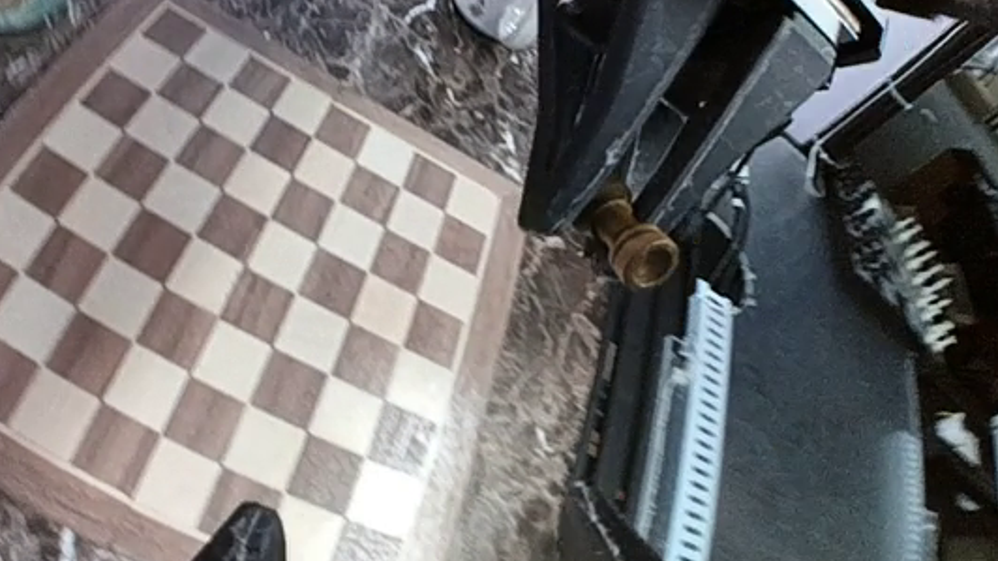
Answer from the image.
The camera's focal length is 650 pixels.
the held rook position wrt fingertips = right by 4.7 centimetres, then up by 2.2 centimetres, then forward by 5.2 centimetres
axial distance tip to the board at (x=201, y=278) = 18.2 centimetres
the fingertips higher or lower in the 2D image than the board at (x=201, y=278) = lower
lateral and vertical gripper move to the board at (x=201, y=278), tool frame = left by 9.9 centimetres, then down by 6.9 centimetres
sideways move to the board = left by 9.9 centimetres
